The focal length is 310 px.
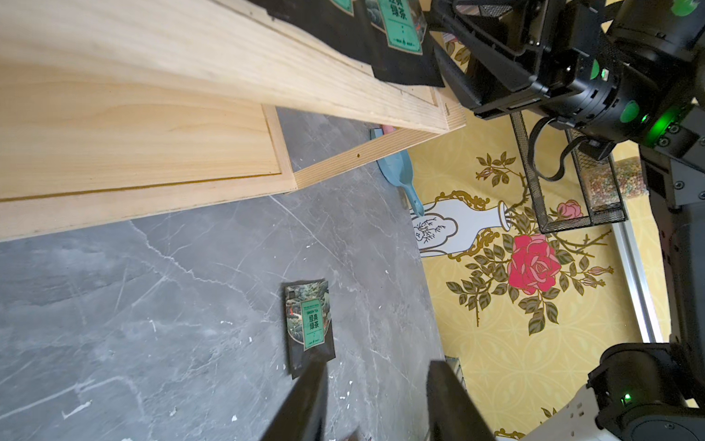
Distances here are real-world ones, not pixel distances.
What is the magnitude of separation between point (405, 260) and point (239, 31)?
609 millimetres

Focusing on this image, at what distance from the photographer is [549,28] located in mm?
186

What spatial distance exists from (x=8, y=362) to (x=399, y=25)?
286 millimetres

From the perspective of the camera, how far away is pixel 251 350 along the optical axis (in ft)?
1.028

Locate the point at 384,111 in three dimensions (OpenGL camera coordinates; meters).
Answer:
(0.017, 0.052, -0.154)

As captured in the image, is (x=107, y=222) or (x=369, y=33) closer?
(x=369, y=33)

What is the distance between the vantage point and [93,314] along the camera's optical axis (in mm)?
221

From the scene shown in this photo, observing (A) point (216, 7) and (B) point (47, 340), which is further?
(B) point (47, 340)

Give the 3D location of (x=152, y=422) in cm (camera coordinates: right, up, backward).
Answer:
(-14.1, -13.4, -23.8)

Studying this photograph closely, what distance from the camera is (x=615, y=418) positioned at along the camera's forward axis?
29.2 centimetres

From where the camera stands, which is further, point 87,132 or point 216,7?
point 87,132

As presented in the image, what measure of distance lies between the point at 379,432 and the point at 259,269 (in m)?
0.297

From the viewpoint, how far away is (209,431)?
0.878 ft

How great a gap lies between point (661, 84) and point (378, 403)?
1.561ft

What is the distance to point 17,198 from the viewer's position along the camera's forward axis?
18.5 centimetres

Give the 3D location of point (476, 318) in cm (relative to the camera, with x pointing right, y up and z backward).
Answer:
(30.8, -22.4, -75.5)

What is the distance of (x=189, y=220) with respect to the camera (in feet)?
0.943

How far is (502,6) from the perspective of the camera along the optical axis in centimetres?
20.5

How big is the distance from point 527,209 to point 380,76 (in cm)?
64.1

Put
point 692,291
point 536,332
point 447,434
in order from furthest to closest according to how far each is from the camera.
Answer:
point 536,332 > point 692,291 > point 447,434

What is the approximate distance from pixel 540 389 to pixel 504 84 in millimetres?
747

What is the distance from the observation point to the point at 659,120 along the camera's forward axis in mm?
218

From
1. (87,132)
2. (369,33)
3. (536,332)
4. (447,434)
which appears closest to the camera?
(447,434)
